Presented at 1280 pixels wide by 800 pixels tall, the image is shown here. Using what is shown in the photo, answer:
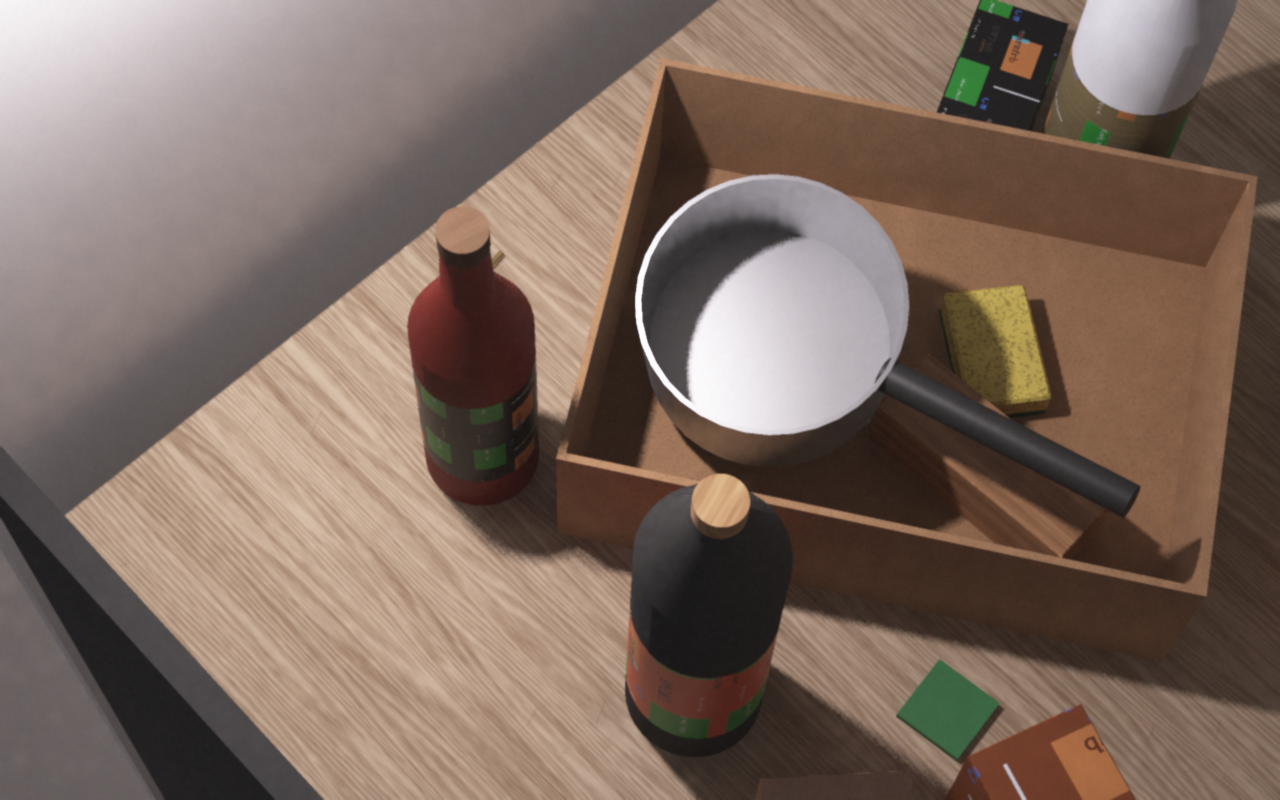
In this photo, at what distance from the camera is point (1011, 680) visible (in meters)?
1.49

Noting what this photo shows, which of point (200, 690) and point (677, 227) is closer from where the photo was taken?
point (200, 690)

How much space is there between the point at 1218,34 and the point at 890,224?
287mm

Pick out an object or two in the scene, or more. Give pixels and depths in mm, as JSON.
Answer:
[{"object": "pot", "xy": [804, 335], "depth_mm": 1533}, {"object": "bottle", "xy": [704, 615], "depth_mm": 1247}]

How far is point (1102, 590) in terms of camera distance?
1416mm

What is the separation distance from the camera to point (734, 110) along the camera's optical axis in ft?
5.16

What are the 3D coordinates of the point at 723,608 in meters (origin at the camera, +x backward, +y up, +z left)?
(-1.244, -0.112, -0.045)

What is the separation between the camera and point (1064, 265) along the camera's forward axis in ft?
5.31

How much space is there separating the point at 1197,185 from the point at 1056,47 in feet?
0.50

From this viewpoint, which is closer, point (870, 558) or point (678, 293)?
point (870, 558)

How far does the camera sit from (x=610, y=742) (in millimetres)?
1466

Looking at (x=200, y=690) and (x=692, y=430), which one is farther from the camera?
(x=692, y=430)

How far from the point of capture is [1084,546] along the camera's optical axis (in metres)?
1.53

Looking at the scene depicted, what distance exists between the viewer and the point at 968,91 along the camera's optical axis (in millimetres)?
1597

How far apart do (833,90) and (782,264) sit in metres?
0.20

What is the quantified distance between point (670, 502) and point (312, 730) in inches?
13.25

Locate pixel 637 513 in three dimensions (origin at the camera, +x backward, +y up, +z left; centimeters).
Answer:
(-146.8, -7.2, 0.2)

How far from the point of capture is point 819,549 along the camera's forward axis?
1455 mm
